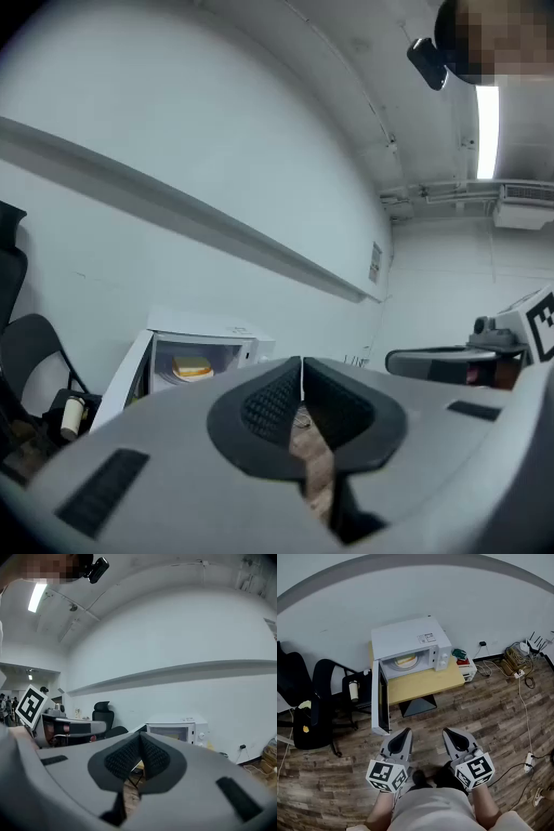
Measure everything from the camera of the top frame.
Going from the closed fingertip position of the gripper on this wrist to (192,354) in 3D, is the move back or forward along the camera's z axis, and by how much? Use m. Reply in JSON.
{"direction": "forward", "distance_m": 0.587}

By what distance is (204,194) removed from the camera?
0.747 meters

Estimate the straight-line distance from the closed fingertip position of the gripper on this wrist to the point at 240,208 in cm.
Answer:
91.2

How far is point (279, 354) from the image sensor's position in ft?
4.256

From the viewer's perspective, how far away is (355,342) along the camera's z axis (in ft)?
7.004

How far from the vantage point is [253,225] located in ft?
3.048

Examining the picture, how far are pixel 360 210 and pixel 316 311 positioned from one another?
1378 mm

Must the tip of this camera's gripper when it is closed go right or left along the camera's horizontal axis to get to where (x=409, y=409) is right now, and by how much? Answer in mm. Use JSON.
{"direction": "right", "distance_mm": 24}

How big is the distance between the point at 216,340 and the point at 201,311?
1.527ft

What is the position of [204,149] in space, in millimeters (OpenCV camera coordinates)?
(-400, -655, 707)

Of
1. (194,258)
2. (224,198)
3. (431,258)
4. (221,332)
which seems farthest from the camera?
(431,258)

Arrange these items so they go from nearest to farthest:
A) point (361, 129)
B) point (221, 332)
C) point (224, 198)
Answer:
1. point (221, 332)
2. point (224, 198)
3. point (361, 129)

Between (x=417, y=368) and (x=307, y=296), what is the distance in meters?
1.402

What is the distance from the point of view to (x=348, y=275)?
1636 millimetres

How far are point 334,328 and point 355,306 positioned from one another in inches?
20.58

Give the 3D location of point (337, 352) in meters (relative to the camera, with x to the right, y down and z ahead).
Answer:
(0.730, 0.951, 1.840)

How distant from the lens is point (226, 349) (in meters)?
0.653

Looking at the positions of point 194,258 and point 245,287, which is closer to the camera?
point 194,258

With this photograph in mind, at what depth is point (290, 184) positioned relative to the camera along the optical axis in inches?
42.72

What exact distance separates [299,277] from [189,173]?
3.540 feet

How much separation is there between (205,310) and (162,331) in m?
0.530

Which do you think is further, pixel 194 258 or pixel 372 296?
pixel 372 296

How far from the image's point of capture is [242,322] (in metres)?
0.765

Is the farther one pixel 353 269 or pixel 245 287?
pixel 353 269

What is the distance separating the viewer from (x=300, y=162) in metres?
1.129

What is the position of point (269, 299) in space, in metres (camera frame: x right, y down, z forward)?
(-0.055, 0.167, 1.230)

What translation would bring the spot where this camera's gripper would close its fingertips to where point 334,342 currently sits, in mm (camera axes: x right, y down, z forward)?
(654, 742, 1690)
